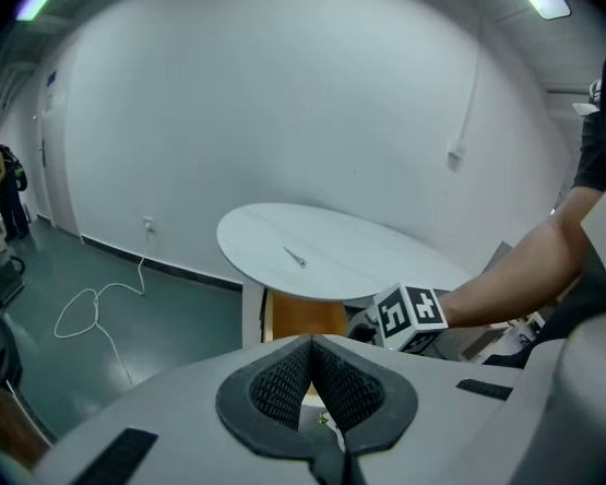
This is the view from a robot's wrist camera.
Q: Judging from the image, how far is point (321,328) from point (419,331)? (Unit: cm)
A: 39.7 centimetres.
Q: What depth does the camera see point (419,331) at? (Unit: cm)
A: 14.7 centimetres.
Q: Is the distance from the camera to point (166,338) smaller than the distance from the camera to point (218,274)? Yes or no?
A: Yes.
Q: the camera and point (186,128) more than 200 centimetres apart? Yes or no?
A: No.
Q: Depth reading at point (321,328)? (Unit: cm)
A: 49.3 centimetres.
